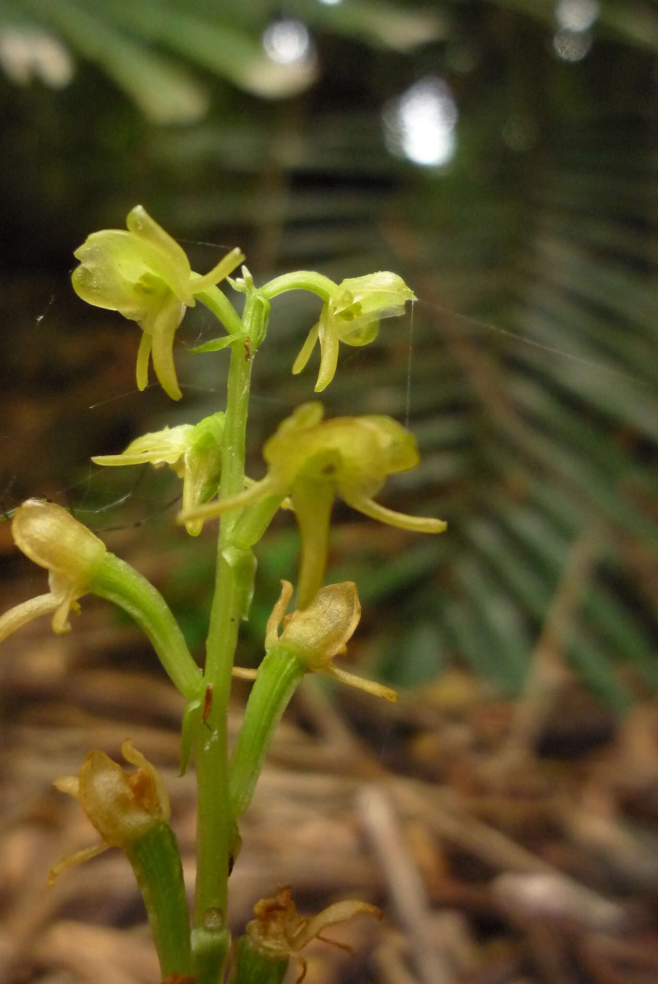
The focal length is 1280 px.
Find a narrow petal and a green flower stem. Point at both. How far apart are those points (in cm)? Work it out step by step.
Narrow petal: pixel (166, 346), depth ≈ 7.8 cm
Green flower stem: pixel (222, 648), depth ≈ 7.3 cm
Offset in the image plane ≈ 1.8 cm
Depth offset = 7.8 − 7.3 = 0.5 cm
Straight-line distance = √(offset in the image plane² + depth offset²) = √(1.8² + 0.5²) = 1.9 cm
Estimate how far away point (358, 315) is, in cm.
8.0
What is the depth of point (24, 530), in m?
0.075
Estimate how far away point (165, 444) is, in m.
0.078
